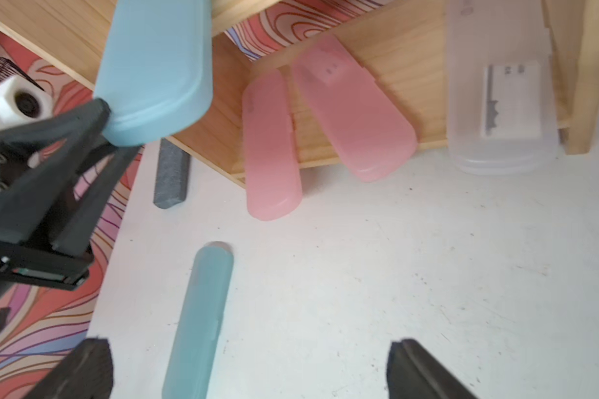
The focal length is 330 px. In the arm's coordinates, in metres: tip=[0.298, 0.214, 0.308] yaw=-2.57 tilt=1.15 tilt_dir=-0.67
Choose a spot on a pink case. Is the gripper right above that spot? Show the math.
Pink case: at (369, 132)
Where the gripper would land: (451, 389)
Offset right in the image ≈ -0.003 m
Offset up in the image ≈ 0.221 m
Image right, in the arm's axes = (cos(yaw), sin(yaw)) = (cos(-2.57), sin(-2.57)) = (-0.841, -0.541)
Image up, in the arm's axes = (-sin(yaw), cos(yaw)) = (0.541, -0.841)
Move = offset right × image right + offset up × image up = -0.003 × (-0.841, -0.541) + 0.221 × (0.541, -0.841) = (0.122, -0.184) m
Goal = tip + move = (0.298, 0.214) + (0.122, -0.184) = (0.420, 0.030) m
Length of the move = √(0.122² + (-0.184)²) = 0.221 m
Lined up (within 0.02 m)? 0.221 ≥ 0.02, so no
